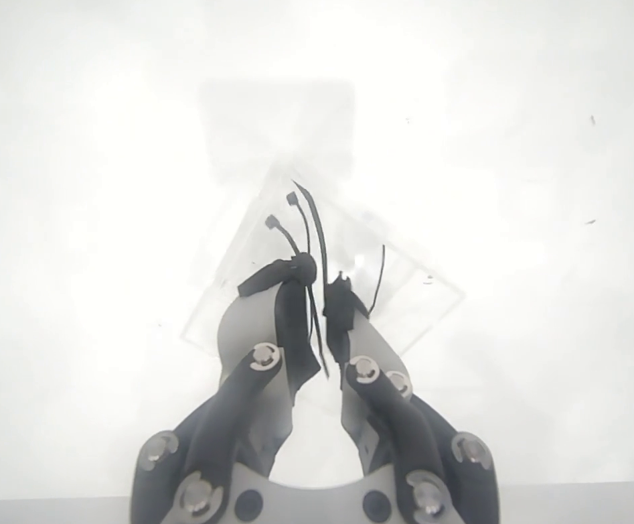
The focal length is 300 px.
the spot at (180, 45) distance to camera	13.2 cm
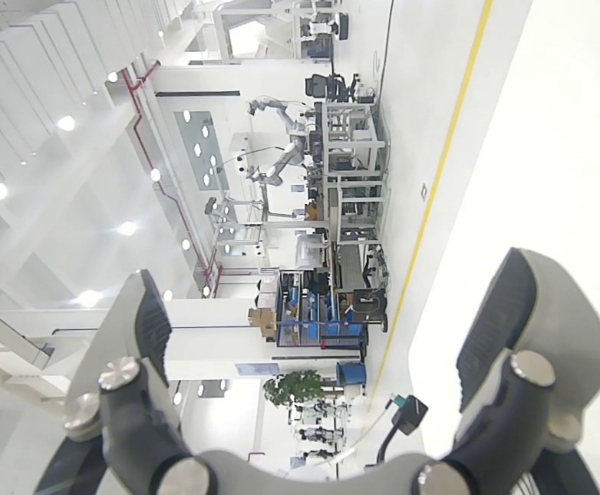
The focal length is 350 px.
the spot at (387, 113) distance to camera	420.2 cm
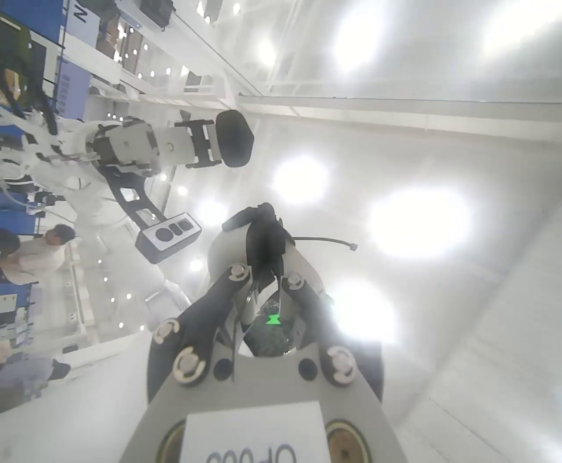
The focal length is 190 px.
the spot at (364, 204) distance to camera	233.1 cm
